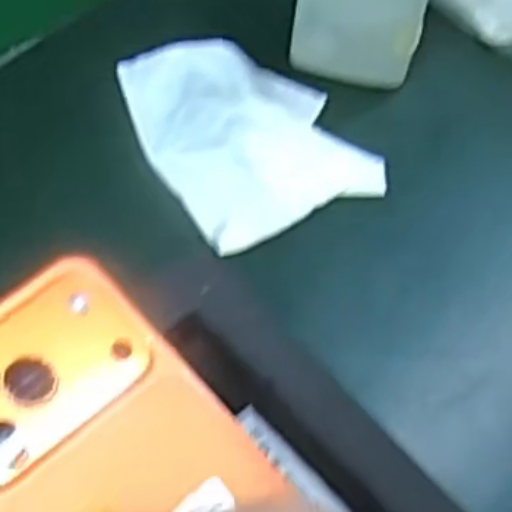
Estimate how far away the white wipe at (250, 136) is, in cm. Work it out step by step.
Endpoints: (166, 44), (249, 250)
True size ≈ 9.2 cm
Apparent size = √((249 - 166)² + (250 - 44)²) = 222 px
Focal length ≈ 920 px
Depth = focal length × true size / apparent size = 920 × 9.2 / 222 = 38.1 cm
